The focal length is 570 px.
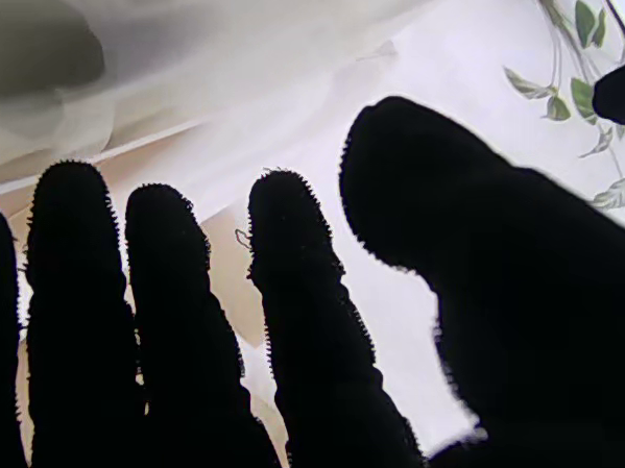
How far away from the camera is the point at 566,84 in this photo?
1042 mm

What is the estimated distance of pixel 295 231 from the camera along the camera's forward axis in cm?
11.6

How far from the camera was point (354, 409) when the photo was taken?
3.97 inches

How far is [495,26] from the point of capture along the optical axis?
3.195ft

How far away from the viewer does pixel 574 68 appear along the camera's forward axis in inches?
42.53

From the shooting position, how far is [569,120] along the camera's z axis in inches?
39.58

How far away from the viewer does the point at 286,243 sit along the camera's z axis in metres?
0.115

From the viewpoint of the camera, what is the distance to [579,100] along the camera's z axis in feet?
3.448
